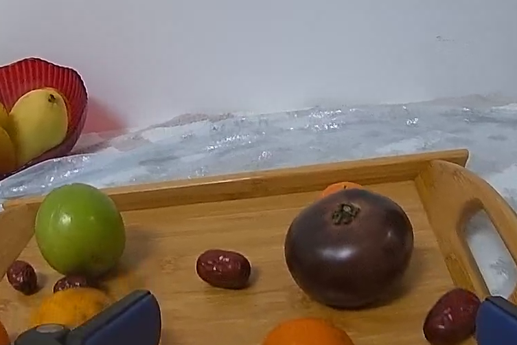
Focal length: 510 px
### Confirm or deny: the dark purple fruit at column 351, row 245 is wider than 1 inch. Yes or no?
Yes

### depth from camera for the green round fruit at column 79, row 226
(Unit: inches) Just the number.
11

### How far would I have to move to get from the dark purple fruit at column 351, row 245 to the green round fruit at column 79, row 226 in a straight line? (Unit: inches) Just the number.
6

